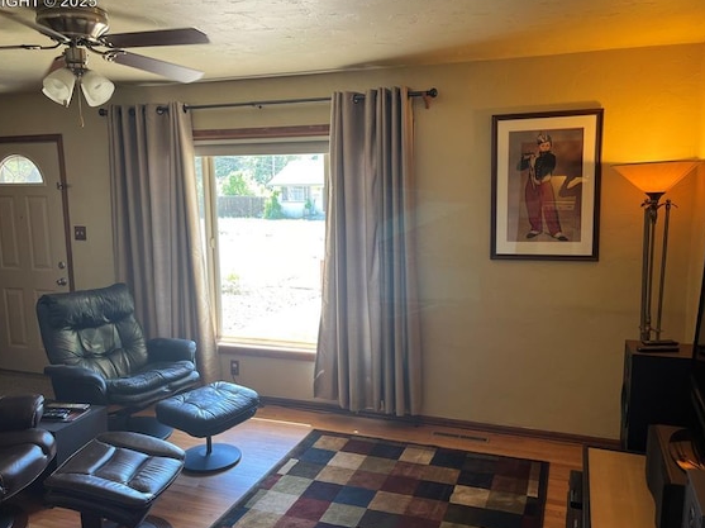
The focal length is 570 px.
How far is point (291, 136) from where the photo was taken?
387 cm

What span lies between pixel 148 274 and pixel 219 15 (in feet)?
7.41

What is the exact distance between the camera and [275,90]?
3.86 metres

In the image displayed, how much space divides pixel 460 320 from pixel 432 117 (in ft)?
4.26

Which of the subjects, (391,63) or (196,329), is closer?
(391,63)

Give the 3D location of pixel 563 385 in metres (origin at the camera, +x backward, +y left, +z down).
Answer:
(-3.48, -1.29, 0.74)

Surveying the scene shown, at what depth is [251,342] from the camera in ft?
13.9

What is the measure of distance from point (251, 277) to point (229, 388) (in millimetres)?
1106

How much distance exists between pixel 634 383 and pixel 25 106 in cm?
471

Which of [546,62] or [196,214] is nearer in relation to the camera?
[546,62]

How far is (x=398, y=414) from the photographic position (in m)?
3.71

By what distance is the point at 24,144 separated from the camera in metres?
4.57

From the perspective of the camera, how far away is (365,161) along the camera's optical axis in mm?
3582

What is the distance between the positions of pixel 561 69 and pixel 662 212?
0.99m

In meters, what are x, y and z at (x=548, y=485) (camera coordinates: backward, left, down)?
(-2.99, -1.03, 1.16)

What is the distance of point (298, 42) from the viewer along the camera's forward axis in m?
2.96

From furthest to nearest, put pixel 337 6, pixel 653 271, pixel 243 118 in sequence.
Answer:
pixel 243 118 > pixel 653 271 > pixel 337 6

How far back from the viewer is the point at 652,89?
3.12 metres

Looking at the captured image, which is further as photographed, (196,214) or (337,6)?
(196,214)

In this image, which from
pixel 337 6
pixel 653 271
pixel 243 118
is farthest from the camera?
pixel 243 118

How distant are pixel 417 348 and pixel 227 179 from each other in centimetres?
186

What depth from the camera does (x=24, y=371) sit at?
15.9ft

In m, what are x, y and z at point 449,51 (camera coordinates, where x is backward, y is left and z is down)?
(-3.19, -0.55, -1.19)
